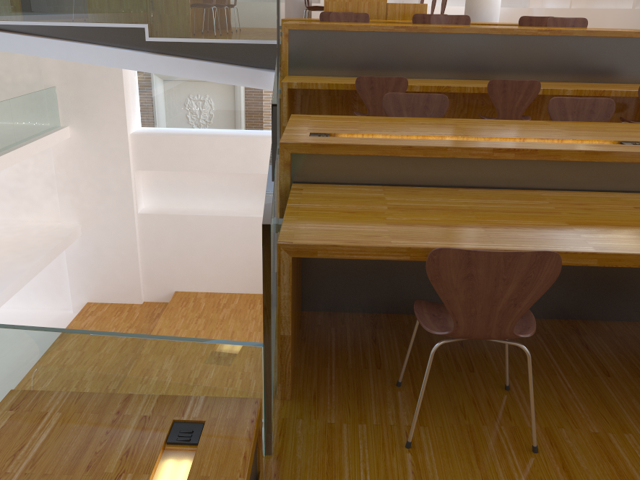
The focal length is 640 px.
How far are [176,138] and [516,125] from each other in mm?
10290

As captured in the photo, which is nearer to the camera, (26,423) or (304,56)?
(26,423)

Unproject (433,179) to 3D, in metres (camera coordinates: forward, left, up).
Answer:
(2.81, -0.50, 0.26)

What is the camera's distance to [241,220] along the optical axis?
13.3 meters

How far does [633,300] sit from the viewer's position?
9.58 feet

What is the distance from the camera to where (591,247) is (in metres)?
2.12

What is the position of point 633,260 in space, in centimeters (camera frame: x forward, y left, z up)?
(208, -102, -7)

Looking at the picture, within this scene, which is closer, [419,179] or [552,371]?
[552,371]

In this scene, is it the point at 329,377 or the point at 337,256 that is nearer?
the point at 337,256

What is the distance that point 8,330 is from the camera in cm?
194

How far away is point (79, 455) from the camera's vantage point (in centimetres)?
165

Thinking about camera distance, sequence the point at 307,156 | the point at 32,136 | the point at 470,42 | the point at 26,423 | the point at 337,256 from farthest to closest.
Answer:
the point at 32,136 → the point at 470,42 → the point at 307,156 → the point at 337,256 → the point at 26,423

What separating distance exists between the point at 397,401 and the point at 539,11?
10.6 m

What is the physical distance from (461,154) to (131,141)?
11050 millimetres

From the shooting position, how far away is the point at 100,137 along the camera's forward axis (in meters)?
12.6

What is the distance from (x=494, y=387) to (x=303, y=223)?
0.95m

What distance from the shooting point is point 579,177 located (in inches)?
110

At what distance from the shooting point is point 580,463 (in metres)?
2.01

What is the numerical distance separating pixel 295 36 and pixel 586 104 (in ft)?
8.22

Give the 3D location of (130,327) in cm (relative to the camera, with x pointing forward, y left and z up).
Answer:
(1285, 382, -176)

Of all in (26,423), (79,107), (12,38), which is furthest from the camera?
(79,107)

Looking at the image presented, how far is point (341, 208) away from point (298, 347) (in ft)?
2.04

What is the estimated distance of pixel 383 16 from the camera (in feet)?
25.7
